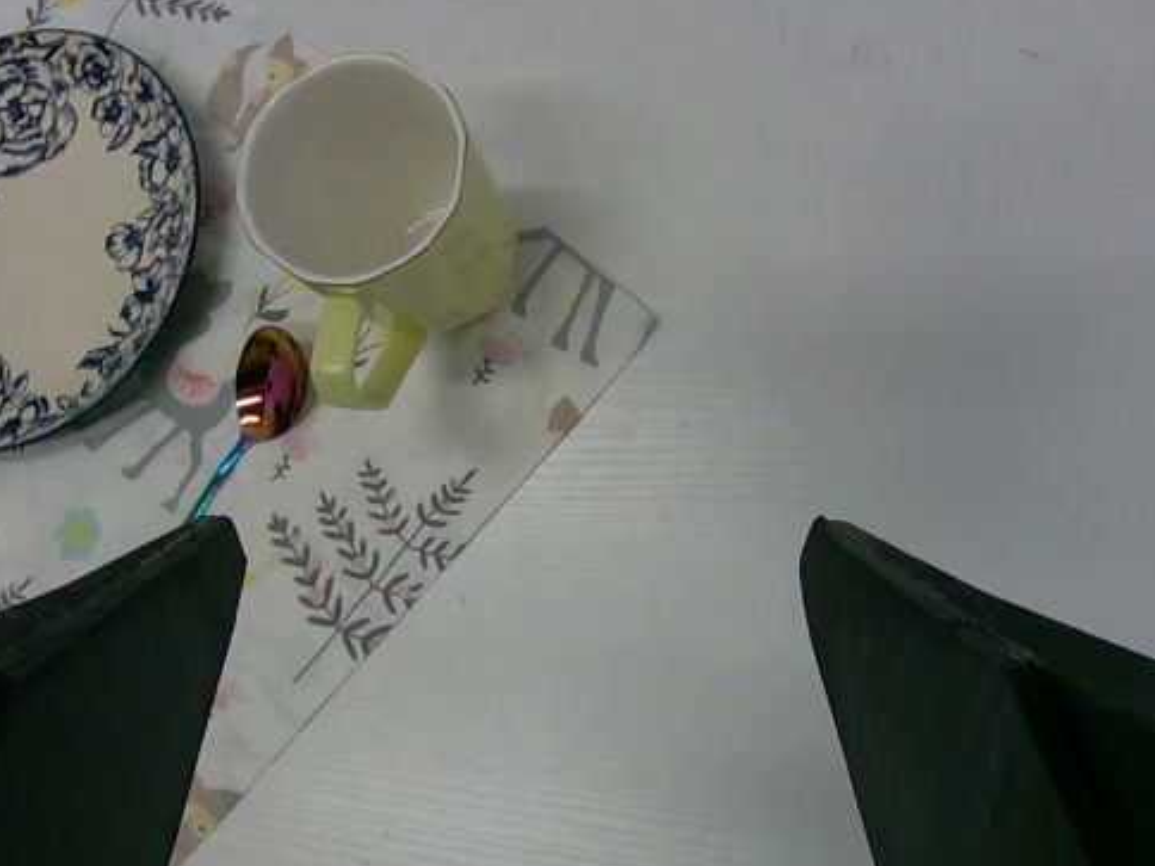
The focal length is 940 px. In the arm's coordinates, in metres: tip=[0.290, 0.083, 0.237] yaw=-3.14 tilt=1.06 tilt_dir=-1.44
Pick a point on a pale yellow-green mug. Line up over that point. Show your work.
Pale yellow-green mug: pixel (366, 192)
Spot straight below the gripper: (660, 565)
Gap right in the image ≈ -0.100 m
Gap up in the image ≈ 0.139 m
Image right, in the arm's axes = (cos(yaw), sin(yaw)) = (cos(-3.14), sin(-3.14)) = (-1.000, -0.002)
Image up, in the arm's axes = (-sin(yaw), cos(yaw)) = (0.002, -1.000)
Move = gap right · image right + gap up · image up = -0.100 · (-1.000, -0.002) + 0.139 · (0.002, -1.000) = (0.100, -0.139) m
New position = tip + move = (0.290, 0.083) + (0.100, -0.139) = (0.390, -0.056) m
Length of the move = √(0.100² + (-0.139)²) = 0.171 m
Already lined up (within 0.02 m)? 0.171 ≥ 0.02, so no
